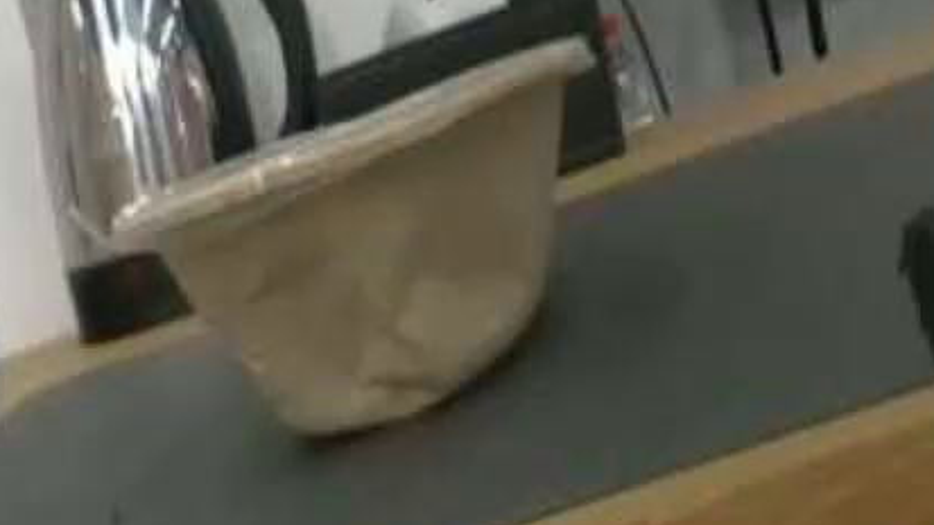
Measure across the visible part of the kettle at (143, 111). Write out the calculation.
Actual span ≈ 19.9 cm
Edge pixels: (41, 124), (315, 91)
Span in pixels = √((315 - 41)² + (124 - 91)²) = 276 px
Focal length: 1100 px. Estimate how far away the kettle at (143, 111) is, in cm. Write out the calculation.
Depth = focal length · actual span / span in pixels = 1100 · 19.9 / 276 = 79.3 cm
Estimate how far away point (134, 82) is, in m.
0.790
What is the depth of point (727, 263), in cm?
42.6
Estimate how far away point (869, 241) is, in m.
0.385
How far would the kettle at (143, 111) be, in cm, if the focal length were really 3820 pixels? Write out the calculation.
Depth = focal length · actual span / span in pixels = 3820 · 19.9 / 276 = 275.4 cm
